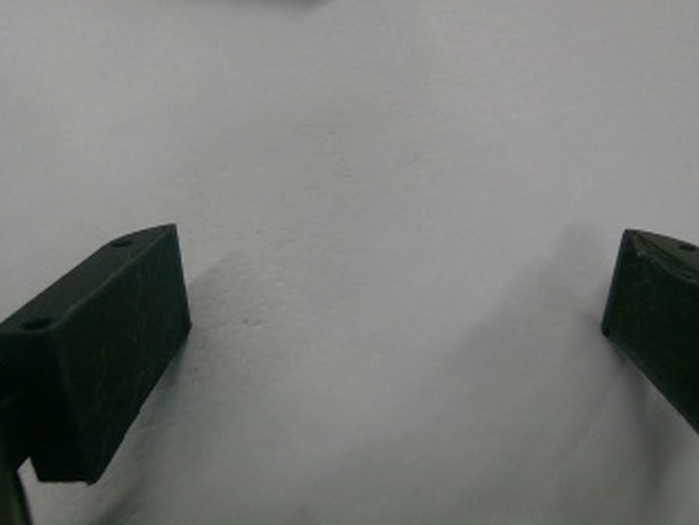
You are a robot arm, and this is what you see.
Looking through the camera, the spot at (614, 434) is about 3.6 inches away.
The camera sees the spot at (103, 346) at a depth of 2.7 inches.
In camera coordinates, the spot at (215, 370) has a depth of 3.8 inches.
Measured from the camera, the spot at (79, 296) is 2.6 inches away.
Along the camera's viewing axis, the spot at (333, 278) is 4.1 inches out.
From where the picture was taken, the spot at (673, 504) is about 3.4 inches away.
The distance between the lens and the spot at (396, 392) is 3.7 inches.
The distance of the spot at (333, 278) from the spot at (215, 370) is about 1.2 inches.
